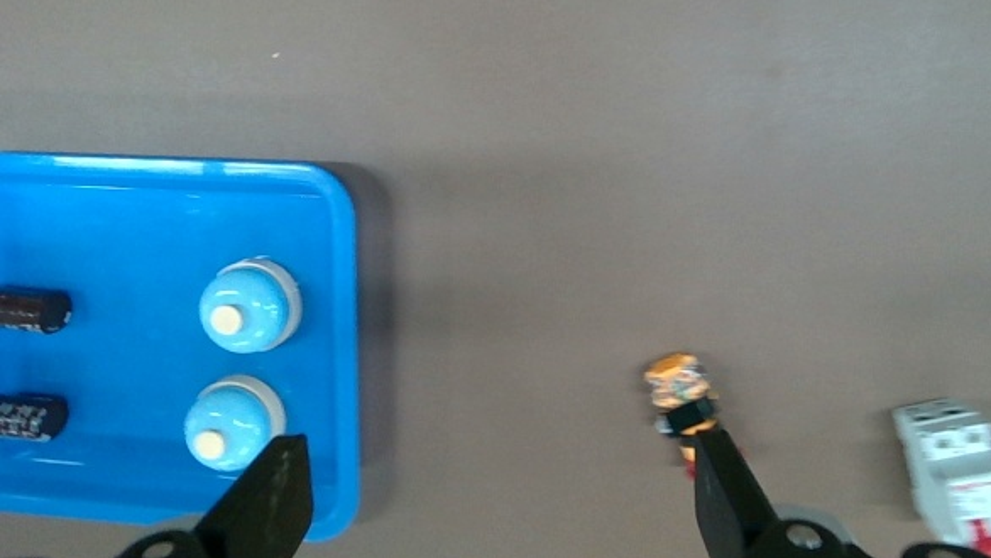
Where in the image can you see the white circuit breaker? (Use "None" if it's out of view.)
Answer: (964, 475)
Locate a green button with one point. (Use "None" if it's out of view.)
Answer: None
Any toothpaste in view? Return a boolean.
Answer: false
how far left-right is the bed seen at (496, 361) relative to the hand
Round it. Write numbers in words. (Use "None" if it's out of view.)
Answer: None
